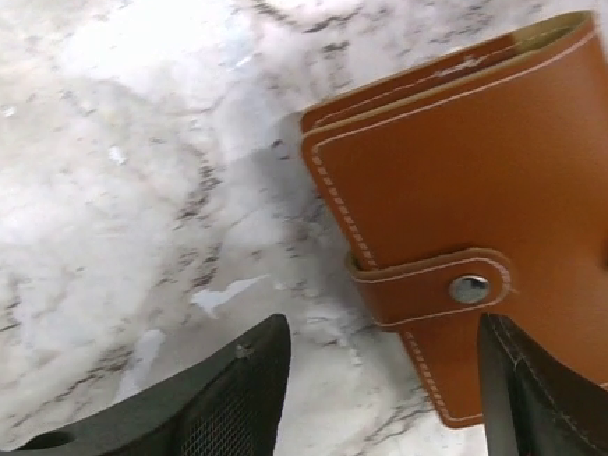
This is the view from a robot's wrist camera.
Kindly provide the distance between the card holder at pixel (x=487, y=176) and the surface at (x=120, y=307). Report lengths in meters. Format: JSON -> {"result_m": 0.098}
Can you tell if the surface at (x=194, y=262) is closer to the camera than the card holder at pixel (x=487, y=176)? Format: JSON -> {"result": false}
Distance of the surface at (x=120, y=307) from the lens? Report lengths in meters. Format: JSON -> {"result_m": 0.164}
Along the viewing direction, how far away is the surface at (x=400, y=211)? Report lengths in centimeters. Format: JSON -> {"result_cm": 14.6}
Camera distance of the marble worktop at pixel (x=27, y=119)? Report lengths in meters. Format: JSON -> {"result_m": 0.151}
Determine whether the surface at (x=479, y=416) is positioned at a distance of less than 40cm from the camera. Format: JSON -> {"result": true}
